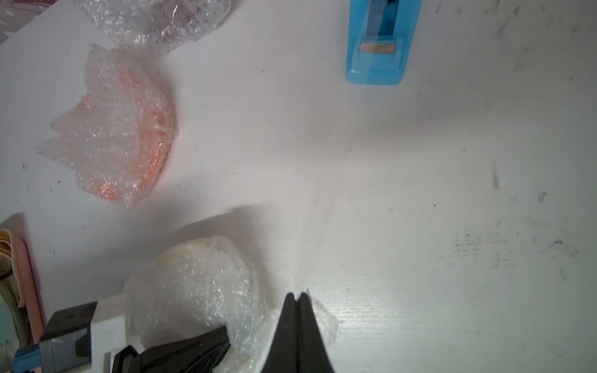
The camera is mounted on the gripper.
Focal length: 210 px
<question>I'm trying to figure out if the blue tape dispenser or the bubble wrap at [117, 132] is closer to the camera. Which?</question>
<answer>the blue tape dispenser</answer>
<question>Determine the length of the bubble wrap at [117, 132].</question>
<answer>roughly 7 inches</answer>
